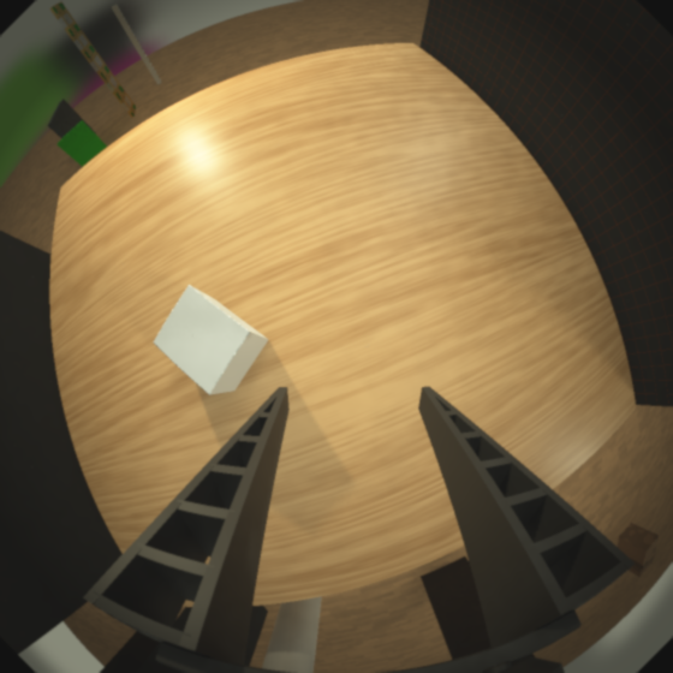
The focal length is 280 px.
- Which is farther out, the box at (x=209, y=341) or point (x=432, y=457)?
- Point (x=432, y=457)
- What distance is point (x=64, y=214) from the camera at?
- 11.9 inches
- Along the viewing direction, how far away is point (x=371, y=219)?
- 10.9 inches
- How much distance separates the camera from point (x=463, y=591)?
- 31.0 inches
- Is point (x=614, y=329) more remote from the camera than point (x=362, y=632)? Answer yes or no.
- No
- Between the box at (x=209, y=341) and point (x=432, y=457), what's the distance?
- 9.0 inches
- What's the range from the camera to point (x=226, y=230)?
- 11.0 inches
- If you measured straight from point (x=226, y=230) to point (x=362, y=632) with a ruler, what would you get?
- 78.4 inches
